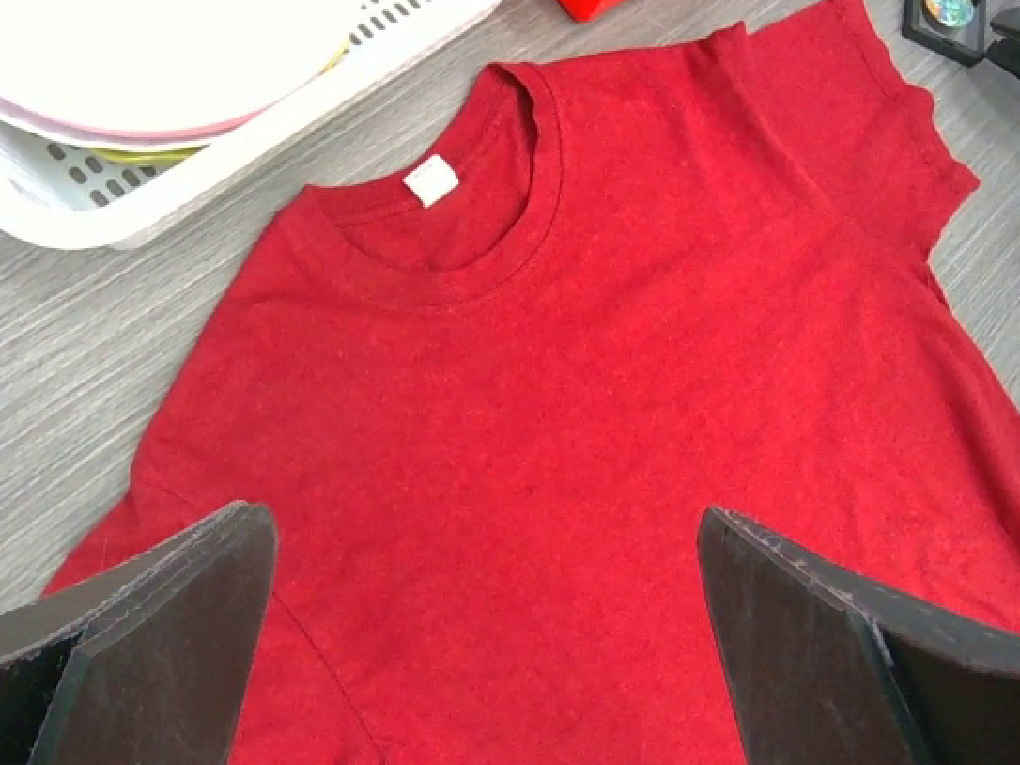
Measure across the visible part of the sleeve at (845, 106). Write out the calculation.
Real size ≈ 19.3 cm
Edge pixels: (786, 19), (936, 239)
Size in the image = √((936 − 786)² + (239 − 19)²) = 266 px
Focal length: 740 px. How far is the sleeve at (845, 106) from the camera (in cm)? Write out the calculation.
Depth = focal length × real size / size in the image = 740 × 19.3 / 266 = 53.7 cm
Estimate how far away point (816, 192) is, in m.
0.497
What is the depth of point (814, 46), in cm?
53.1
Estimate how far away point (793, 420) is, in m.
0.463
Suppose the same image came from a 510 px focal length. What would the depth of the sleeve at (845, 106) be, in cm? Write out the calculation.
Depth = focal length × real size / size in the image = 510 × 19.3 / 266 = 37.0 cm
